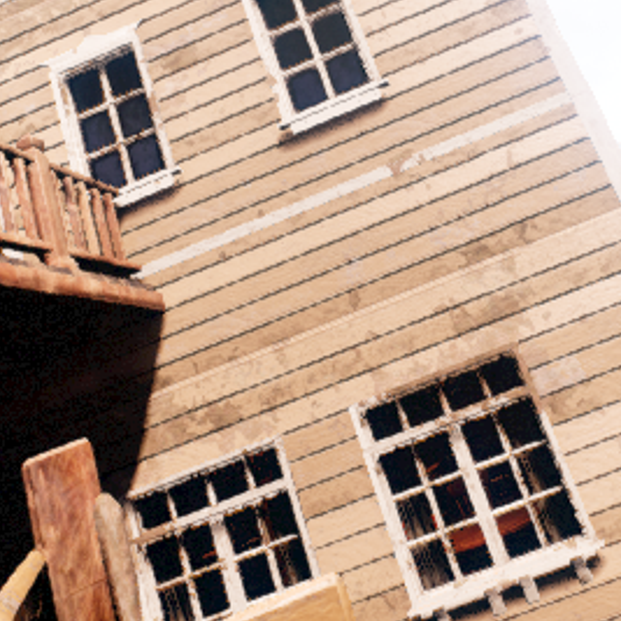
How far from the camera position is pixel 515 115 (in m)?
5.86

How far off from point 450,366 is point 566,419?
0.94 metres

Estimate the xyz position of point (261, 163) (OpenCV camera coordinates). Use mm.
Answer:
(-414, -1302, 6499)

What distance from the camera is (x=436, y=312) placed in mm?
5974

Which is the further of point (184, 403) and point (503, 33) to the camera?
point (184, 403)

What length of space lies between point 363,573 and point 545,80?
13.4ft

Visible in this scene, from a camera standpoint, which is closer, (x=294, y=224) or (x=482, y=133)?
(x=482, y=133)

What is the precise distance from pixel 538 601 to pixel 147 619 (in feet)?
9.66

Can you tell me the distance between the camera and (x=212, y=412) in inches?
255

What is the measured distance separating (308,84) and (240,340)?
7.68 m

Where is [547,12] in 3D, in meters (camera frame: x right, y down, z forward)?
(2.02, -2.52, 5.80)

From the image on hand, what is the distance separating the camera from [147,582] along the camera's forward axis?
654 centimetres

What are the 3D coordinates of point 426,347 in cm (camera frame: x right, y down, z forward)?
(94, 26, 599)

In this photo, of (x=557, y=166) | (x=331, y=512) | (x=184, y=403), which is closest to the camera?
(x=557, y=166)

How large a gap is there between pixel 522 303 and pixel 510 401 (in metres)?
0.73

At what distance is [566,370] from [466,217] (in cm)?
140

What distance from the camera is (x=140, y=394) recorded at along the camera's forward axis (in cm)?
668

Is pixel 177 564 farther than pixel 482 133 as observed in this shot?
Yes

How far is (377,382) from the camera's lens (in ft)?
20.0

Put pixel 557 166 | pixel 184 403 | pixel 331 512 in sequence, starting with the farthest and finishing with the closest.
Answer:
pixel 184 403 > pixel 331 512 > pixel 557 166

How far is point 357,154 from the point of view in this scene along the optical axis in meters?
6.24

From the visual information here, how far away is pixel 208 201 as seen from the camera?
6629mm

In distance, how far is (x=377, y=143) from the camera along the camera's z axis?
6198mm
